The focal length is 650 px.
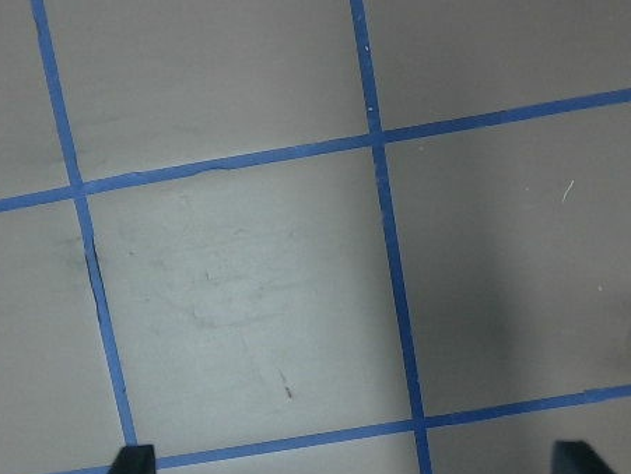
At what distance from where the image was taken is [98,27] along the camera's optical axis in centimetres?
49.3

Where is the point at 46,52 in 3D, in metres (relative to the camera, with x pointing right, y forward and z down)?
(-0.209, 0.495, -0.144)

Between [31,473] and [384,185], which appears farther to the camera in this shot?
[31,473]

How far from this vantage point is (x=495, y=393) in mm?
541

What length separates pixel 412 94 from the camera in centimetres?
50.2

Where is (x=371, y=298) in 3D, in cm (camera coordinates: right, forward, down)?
(4.5, 52.8, 5.0)

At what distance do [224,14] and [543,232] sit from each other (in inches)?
11.94

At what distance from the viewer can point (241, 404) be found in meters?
0.541

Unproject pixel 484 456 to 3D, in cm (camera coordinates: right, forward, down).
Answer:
(14.2, 54.9, 18.4)

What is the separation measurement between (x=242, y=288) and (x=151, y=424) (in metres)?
0.140

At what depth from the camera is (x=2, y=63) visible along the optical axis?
496 millimetres

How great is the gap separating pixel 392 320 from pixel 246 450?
16.5cm

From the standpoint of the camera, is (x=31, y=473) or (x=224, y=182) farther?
(x=31, y=473)

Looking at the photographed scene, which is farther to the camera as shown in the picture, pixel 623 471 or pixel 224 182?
pixel 623 471

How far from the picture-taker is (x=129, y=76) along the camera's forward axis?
49.9 centimetres

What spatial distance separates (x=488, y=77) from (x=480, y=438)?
29.5 centimetres

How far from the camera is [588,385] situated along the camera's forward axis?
540mm

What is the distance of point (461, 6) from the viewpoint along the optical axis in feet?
1.614

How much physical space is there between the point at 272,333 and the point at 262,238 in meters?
0.079

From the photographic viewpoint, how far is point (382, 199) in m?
0.515

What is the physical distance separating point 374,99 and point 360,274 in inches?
5.49
